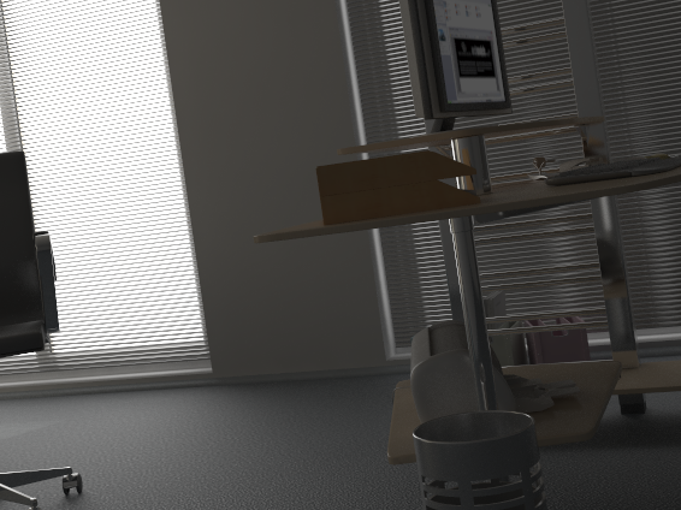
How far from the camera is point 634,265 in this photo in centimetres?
410

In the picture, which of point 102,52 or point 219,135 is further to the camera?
point 102,52

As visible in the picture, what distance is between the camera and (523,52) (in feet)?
13.6

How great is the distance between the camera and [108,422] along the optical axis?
4.17 m

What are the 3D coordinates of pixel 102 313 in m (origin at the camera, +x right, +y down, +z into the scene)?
(-1.13, 0.28, 5.06)

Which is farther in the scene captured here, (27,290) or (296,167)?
(296,167)

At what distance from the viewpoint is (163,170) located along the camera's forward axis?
472 cm

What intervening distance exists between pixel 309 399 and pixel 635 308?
128cm

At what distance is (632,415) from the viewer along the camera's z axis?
323cm

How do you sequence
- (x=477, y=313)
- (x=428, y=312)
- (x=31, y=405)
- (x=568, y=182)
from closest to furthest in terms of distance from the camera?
(x=477, y=313), (x=568, y=182), (x=428, y=312), (x=31, y=405)

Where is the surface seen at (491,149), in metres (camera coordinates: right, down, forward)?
(0.60, -0.42, 4.23)

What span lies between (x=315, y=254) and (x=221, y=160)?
1.90ft

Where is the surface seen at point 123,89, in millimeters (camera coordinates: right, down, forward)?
(-1010, -768, 4885)

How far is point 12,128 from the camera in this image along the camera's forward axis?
5085 millimetres

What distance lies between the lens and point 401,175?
6.83ft

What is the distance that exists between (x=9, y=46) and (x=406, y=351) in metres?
2.42

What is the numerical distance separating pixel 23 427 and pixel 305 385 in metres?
1.15

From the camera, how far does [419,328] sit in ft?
14.5

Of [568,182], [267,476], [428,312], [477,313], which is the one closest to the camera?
[477,313]

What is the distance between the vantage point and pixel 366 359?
14.6ft

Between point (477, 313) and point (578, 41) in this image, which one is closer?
point (477, 313)

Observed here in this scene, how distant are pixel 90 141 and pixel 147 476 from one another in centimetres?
204

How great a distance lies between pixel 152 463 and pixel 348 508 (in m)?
0.95
